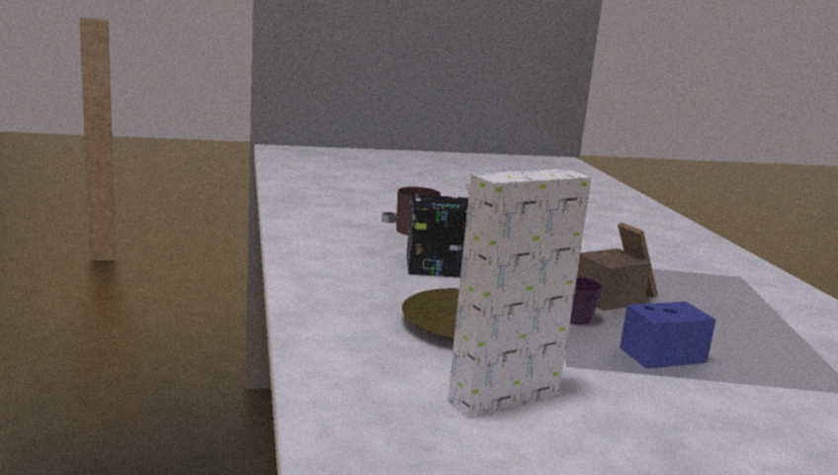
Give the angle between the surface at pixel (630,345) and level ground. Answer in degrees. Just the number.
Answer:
90
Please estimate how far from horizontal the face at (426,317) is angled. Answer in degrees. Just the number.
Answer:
23
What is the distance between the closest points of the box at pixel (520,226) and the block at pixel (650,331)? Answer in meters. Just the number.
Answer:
0.142
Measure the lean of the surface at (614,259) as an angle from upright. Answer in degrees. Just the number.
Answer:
90
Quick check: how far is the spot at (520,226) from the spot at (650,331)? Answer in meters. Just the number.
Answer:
0.269
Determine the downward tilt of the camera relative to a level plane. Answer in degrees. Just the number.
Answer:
17
